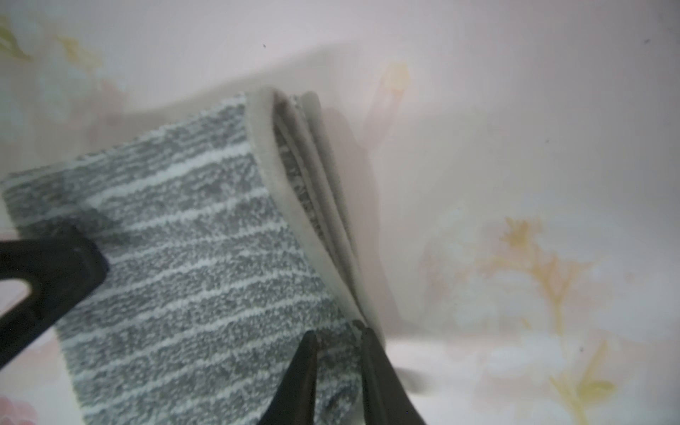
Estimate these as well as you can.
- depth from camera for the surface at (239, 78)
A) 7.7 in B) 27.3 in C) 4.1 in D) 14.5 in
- C) 4.1 in
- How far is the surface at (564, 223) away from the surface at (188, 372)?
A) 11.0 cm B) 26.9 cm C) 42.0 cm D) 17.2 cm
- D) 17.2 cm
